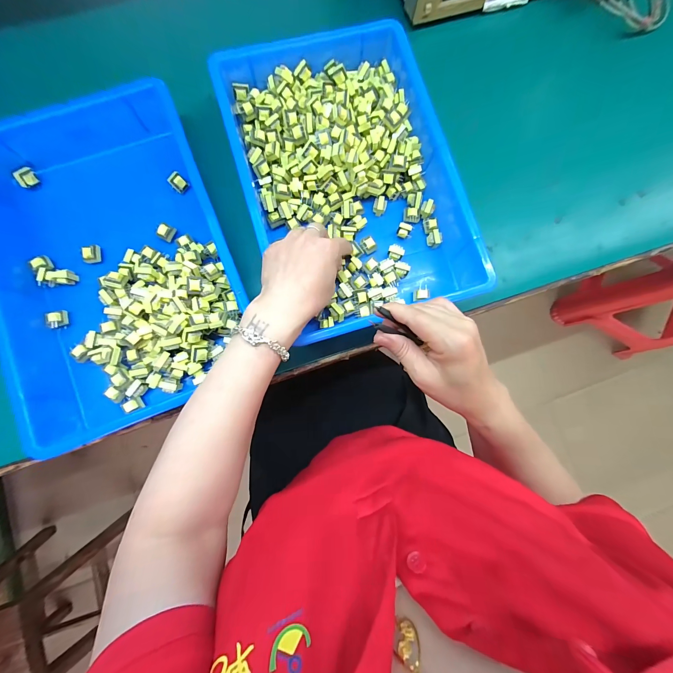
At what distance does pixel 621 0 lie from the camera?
1.422 ft

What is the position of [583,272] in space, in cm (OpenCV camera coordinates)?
(33.6, -8.7, 40.3)

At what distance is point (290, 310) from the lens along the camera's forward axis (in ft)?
0.861

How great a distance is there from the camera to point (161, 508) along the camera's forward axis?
0.740 ft

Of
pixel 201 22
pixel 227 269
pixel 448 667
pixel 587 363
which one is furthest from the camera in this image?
pixel 587 363

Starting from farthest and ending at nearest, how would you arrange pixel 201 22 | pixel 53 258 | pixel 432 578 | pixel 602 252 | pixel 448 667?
pixel 201 22
pixel 602 252
pixel 53 258
pixel 432 578
pixel 448 667

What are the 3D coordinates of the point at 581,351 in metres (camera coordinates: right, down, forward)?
(0.961, 0.060, 1.160)

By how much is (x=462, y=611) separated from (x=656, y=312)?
1.498 m

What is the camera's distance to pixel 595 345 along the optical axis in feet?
3.701

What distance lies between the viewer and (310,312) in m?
0.273

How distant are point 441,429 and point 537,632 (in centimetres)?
35.0

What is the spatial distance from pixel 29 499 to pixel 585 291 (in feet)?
6.338

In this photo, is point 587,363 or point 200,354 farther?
point 587,363

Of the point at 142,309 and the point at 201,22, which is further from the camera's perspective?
the point at 201,22

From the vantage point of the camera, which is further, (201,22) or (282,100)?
(201,22)

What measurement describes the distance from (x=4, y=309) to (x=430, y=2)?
0.648 meters

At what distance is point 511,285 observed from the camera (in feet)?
1.283

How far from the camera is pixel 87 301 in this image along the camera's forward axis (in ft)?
1.212

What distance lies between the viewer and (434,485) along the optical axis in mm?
214

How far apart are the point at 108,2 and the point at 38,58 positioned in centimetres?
16.2

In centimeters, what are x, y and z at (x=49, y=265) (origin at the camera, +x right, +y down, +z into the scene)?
(-34.4, -8.6, 35.4)

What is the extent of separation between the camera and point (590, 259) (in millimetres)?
403

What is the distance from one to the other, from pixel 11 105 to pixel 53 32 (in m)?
0.143
